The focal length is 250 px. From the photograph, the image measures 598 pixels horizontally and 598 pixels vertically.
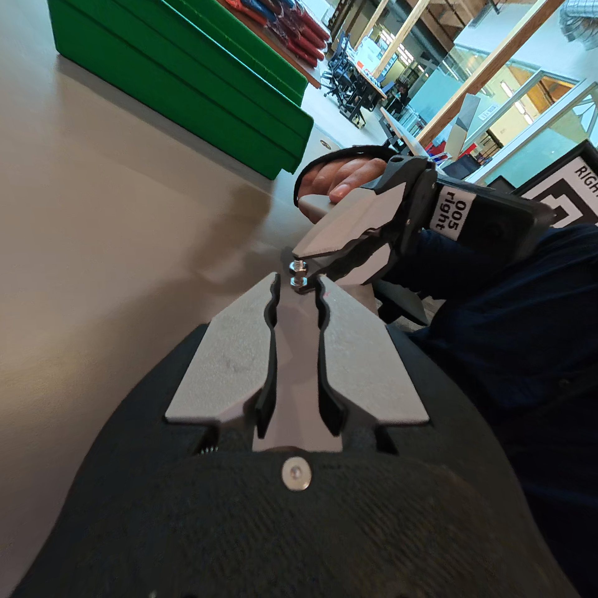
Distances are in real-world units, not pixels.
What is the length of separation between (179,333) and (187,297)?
0.106ft

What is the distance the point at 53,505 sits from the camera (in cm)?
10.9

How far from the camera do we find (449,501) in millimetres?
46

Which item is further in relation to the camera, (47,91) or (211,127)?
(211,127)

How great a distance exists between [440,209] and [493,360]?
0.734 feet

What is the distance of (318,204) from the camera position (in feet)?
0.57

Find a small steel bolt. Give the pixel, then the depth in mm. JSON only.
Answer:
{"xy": [298, 274], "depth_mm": 144}

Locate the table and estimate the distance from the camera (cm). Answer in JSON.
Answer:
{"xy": [97, 226], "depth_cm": 18.9}

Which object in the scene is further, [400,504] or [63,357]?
[63,357]

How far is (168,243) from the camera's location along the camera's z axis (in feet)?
0.71

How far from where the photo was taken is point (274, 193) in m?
0.37

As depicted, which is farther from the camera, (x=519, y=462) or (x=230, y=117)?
(x=230, y=117)

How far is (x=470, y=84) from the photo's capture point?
3.43 m

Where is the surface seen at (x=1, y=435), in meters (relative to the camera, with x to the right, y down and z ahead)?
(-0.132, 0.061, 0.111)

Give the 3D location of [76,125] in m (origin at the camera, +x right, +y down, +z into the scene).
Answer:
(-0.205, -0.159, 0.231)

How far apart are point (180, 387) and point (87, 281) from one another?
5.72 inches

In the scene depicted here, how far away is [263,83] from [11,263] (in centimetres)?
28.9

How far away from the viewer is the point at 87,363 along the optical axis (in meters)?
0.14

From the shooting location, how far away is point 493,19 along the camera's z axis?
4.49 meters
